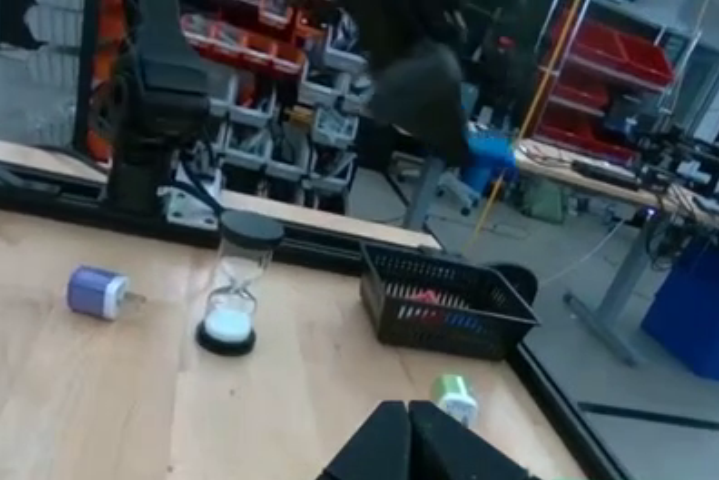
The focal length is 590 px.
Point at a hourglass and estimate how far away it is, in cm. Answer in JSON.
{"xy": [249, 231], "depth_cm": 40.5}
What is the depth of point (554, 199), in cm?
461.0
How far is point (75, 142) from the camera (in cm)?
230.8
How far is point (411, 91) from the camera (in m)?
0.34
